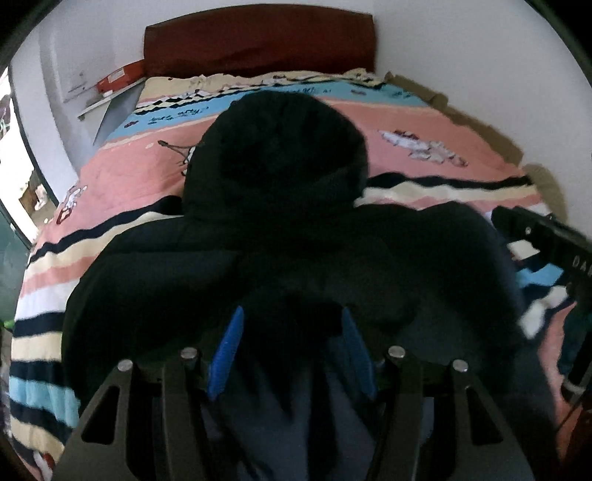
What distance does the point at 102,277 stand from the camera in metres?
0.146

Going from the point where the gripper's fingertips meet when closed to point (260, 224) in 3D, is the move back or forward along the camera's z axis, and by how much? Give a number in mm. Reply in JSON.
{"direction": "forward", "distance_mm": 114}

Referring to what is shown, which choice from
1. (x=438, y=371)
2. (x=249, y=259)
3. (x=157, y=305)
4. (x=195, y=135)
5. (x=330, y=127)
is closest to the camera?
(x=438, y=371)

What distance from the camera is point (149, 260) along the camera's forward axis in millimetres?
171

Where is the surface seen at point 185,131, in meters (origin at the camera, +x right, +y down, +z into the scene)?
(-0.323, -0.350, 0.564)

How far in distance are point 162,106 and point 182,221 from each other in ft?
3.150

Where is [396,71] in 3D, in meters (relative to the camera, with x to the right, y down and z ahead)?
(0.638, -1.089, 0.970)

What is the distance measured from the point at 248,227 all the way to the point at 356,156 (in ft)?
0.668

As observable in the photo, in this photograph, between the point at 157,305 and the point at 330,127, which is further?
the point at 330,127

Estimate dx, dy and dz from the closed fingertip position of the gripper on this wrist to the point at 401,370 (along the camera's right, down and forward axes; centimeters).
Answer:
(3.7, 0.7, -6.8)

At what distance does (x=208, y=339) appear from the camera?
0.084 meters

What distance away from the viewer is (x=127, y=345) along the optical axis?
124 millimetres

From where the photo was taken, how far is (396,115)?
69.8cm

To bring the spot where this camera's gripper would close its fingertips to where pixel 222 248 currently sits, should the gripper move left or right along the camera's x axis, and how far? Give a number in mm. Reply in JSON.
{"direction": "left", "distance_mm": 67}

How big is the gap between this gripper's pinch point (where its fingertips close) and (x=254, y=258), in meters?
0.070

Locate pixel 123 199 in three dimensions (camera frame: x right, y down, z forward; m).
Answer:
(-0.325, -0.094, 0.341)

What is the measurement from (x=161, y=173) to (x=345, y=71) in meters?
1.370

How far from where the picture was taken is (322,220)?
257mm

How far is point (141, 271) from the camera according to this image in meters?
0.160

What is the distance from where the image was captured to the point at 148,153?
1.565ft

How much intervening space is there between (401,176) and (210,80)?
3.728 ft

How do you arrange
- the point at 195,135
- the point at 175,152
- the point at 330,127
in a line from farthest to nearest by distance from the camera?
the point at 195,135 > the point at 175,152 > the point at 330,127

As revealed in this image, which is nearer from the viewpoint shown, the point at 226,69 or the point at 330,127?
the point at 330,127

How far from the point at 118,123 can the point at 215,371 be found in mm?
1478

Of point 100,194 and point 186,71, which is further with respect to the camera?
point 186,71

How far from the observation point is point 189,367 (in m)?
0.067

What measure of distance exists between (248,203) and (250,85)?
3.259ft
